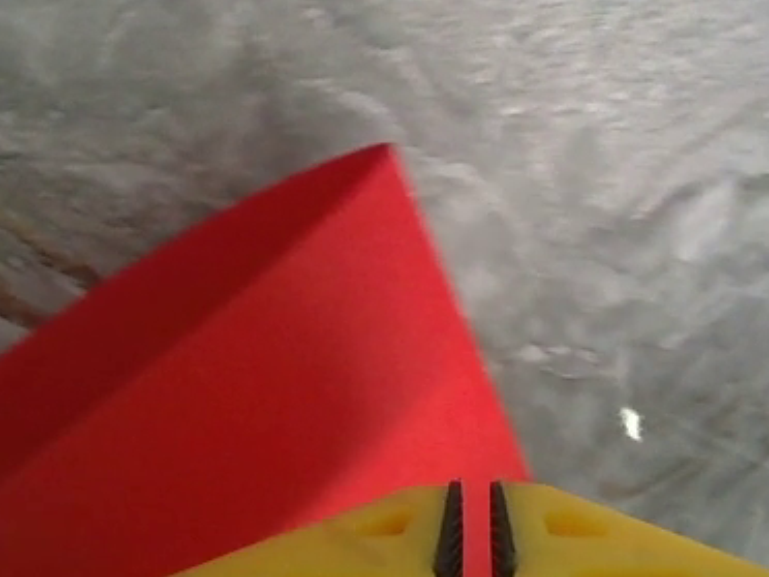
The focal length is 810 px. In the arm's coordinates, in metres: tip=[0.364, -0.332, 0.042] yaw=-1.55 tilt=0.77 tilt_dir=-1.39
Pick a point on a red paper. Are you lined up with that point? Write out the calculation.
Red paper: at (278, 371)
Where the gripper would land, going straight down: (348, 437)
Offset right in the picture ≈ -0.010 m
Offset up in the picture ≈ 0.014 m
Picture right, in the arm's axes = (cos(yaw), sin(yaw)) = (cos(-1.55), sin(-1.55)) = (0.021, -1.000)
Picture up, in the arm's axes = (-sin(yaw), cos(yaw)) = (1.000, 0.021)
Move = offset right · picture right + offset up · picture up = -0.010 · (0.021, -1.000) + 0.014 · (1.000, 0.021) = (0.014, 0.010) m
Target = tip + move = (0.364, -0.332) + (0.014, 0.010) = (0.378, -0.322) m
Distance to move = √(0.014² + 0.010²) = 0.017 m
Lined up (within 0.02 m)? 0.017 < 0.02, so yes
